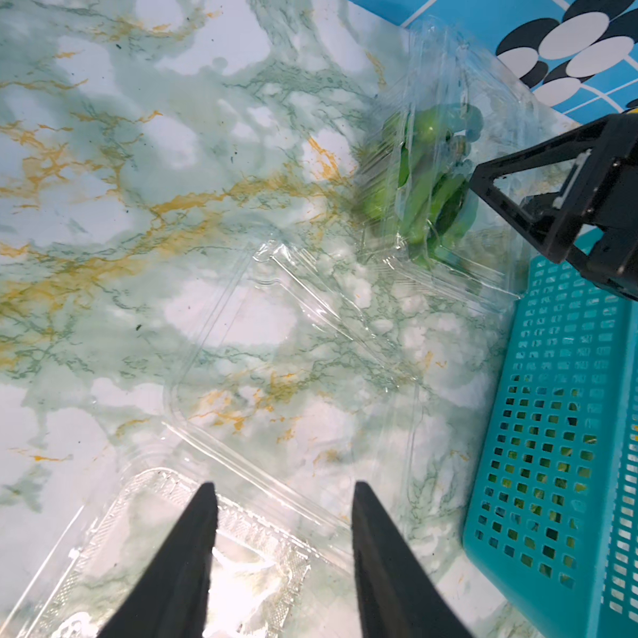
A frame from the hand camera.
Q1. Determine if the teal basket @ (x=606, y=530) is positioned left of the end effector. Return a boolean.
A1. False

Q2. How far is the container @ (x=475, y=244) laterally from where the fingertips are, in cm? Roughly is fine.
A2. Right 19 cm.

